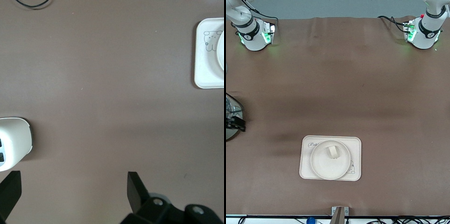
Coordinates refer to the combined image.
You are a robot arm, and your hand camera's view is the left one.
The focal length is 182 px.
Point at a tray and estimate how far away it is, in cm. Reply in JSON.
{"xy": [209, 61], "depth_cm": 58.8}
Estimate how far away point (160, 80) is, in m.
0.601
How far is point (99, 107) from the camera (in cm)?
61.4
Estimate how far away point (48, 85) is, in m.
0.607
